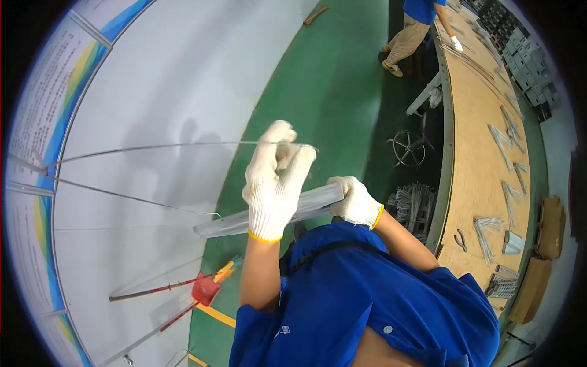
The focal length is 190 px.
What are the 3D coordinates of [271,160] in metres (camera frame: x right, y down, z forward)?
(-0.030, -0.044, 0.243)

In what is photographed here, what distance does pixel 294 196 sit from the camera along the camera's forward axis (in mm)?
251

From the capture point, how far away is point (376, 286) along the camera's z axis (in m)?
0.25

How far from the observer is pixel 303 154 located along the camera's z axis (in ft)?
0.77

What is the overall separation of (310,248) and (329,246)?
58 millimetres

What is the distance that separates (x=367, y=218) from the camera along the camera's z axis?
0.34 metres

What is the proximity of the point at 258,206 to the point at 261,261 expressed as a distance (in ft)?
0.31

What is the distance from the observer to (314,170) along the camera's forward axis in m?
1.34

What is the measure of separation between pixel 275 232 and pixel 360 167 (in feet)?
3.90

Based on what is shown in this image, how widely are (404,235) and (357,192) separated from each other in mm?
134

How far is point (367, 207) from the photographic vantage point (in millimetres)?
345

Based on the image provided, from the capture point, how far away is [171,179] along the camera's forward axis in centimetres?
80.4

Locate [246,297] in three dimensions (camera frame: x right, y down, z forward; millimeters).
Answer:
(-86, 184, 293)

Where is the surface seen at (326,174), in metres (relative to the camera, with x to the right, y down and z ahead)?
(0.226, -0.139, 1.296)

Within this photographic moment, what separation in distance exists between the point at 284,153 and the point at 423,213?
1181mm

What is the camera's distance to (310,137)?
1370 mm

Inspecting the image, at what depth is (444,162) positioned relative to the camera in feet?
2.25
